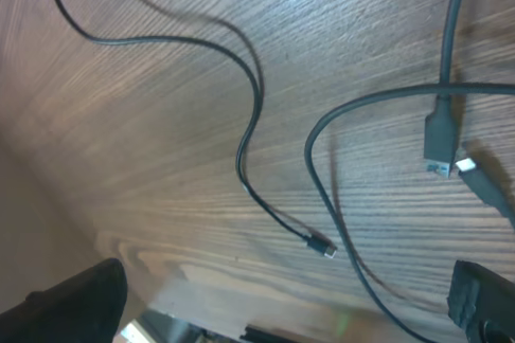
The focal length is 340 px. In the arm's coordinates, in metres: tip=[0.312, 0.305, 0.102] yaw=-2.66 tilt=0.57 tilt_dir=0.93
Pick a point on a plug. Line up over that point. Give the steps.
Plug: at (441, 137)
Spot straight below the gripper: (407, 101)
Gap right in the picture ≈ 0.020 m
Gap up in the picture ≈ -0.013 m
Picture right, in the arm's axes = (cos(yaw), sin(yaw)) = (cos(-2.66), sin(-2.66)) = (-0.886, -0.463)
Picture up, in the arm's axes = (-sin(yaw), cos(yaw)) = (0.463, -0.886)
Move = gap right × picture right + gap up × picture up = 0.020 × (-0.886, -0.463) + (-0.013) × (0.463, -0.886) = (-0.024, 0.002) m
Target = tip + move = (0.312, 0.305) + (-0.024, 0.002) = (0.288, 0.307) m
Length of the move = √((-0.024)² + 0.002²) = 0.024 m
Lined up before moving (within 0.02 m)? 0.024 ≥ 0.02, so no
